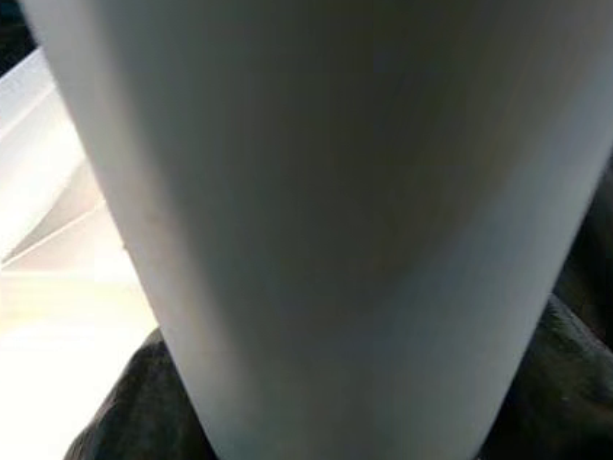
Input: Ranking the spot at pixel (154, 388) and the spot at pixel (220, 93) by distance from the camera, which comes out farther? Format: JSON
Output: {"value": "spot at pixel (154, 388)"}
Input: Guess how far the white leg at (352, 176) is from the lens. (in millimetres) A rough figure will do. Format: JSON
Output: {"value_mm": 45}
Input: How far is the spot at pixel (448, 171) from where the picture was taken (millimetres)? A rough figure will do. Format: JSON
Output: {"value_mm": 46}
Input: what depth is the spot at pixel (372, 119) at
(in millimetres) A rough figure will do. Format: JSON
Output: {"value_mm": 42}
